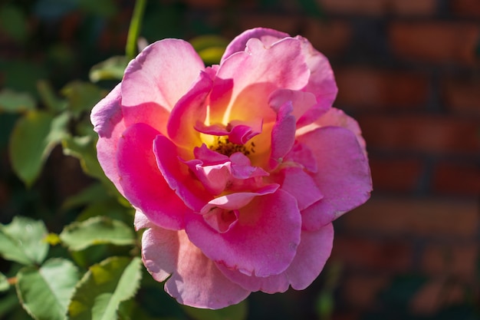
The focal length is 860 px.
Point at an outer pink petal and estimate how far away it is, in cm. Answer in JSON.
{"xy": [298, 266], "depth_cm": 32.1}
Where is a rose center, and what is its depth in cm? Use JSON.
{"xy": [231, 146], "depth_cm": 35.9}
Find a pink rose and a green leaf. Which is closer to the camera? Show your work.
Pink rose: at (231, 164), depth: about 32.1 cm
Green leaf: at (96, 233), depth: about 37.3 cm
Comparison: 32.1 < 37.3
Closer: pink rose
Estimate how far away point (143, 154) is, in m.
0.319
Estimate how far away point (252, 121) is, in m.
0.352
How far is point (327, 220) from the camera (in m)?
0.324
